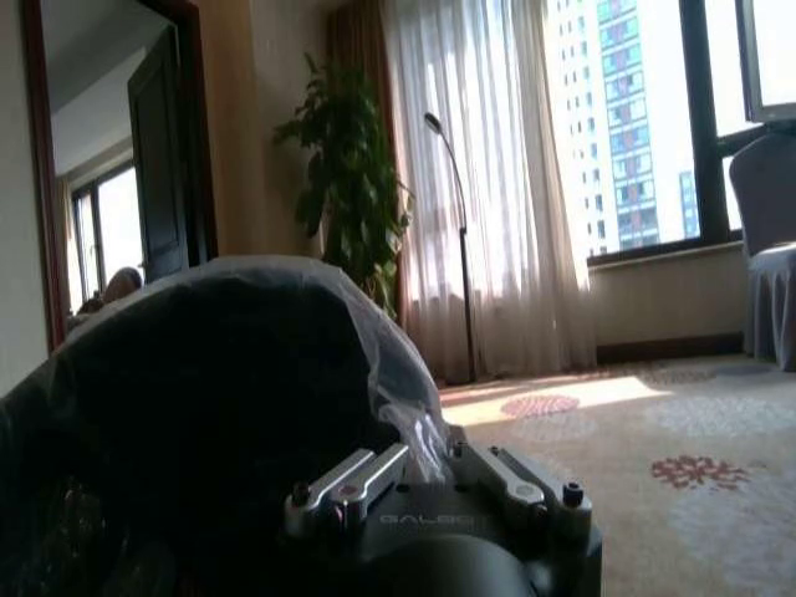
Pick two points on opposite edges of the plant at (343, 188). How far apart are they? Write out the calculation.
Physical size ≈ 61.7 cm
Endpoints: (297, 206), (394, 169)
Size in pixels = √((394 − 297)² + (206 − 169)²) = 104 px
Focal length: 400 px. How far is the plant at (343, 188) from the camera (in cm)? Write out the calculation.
Distance = focal length × physical size ÷ size in pixels = 400 × 61.7 ÷ 104 = 237.3 cm
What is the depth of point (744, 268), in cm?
225.4
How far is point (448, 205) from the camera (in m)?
2.996
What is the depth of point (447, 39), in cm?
297.8
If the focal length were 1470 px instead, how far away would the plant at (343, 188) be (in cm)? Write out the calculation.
Distance = focal length × physical size ÷ size in pixels = 1470 × 61.7 ÷ 104 = 872.1 cm
